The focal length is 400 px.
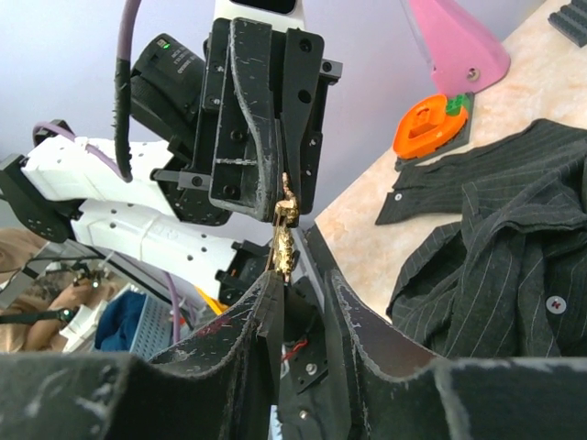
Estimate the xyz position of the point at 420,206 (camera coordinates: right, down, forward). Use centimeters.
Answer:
(17.8, -1.9, 54.7)

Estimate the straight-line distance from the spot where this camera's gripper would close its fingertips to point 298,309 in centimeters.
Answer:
38.9

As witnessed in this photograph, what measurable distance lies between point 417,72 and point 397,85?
0.045m

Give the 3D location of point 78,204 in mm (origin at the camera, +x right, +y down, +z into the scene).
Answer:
(-253, -18, 477)

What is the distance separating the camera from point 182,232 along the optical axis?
49.2cm

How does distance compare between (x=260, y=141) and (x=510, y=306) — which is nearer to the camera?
(x=260, y=141)

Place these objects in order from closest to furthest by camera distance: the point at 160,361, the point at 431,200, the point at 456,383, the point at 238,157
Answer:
the point at 456,383 → the point at 160,361 → the point at 238,157 → the point at 431,200

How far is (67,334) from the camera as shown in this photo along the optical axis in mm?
1309

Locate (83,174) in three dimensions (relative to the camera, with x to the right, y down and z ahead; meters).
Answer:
(-0.210, -0.045, 0.405)

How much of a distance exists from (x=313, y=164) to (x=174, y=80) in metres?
0.123

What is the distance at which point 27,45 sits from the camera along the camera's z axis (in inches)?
25.36

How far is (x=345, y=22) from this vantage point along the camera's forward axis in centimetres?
70.1

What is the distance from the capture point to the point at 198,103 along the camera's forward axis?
0.285 m

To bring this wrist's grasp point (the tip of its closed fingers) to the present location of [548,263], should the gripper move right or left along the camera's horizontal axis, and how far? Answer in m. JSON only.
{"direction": "right", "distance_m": 0.169}

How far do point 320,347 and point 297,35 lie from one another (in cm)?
38.7

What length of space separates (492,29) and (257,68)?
738 mm

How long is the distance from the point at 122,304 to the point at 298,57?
0.877 metres

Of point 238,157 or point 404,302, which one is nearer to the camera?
point 238,157

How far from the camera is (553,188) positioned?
287mm

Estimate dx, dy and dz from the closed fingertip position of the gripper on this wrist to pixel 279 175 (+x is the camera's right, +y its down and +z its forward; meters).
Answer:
(-0.009, -0.039, 0.011)

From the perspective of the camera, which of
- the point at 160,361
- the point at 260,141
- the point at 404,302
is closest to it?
the point at 160,361

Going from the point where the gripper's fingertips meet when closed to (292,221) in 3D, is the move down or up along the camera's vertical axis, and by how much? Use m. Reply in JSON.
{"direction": "up", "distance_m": 0.021}

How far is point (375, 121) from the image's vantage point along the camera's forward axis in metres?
0.782

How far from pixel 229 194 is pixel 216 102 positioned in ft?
0.169

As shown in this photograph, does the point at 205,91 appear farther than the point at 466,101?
No

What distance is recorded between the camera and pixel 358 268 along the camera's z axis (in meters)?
0.570

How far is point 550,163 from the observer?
13.80 inches
